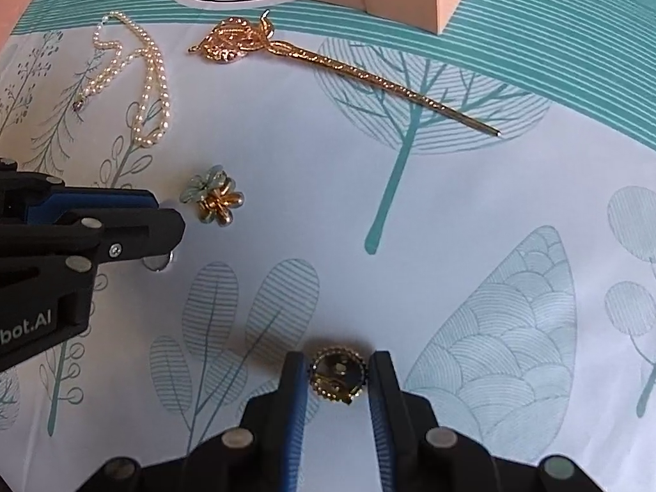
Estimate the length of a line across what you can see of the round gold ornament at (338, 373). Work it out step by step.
True size ≈ 2.0 cm
Endpoints: (327, 400), (349, 348)
Size in the image = sqrt((349 - 327)^2 + (400 - 348)^2) = 56 px
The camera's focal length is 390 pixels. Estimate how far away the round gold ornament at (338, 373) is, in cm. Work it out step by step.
Depth = focal length * true size / size in the image = 390 * 2.0 / 56 = 13.9 cm
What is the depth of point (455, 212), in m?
0.13
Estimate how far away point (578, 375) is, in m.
0.11
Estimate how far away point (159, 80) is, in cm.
17.2
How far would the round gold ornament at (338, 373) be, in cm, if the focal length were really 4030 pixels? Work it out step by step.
Depth = focal length * true size / size in the image = 4030 * 2.0 / 56 = 143.9 cm
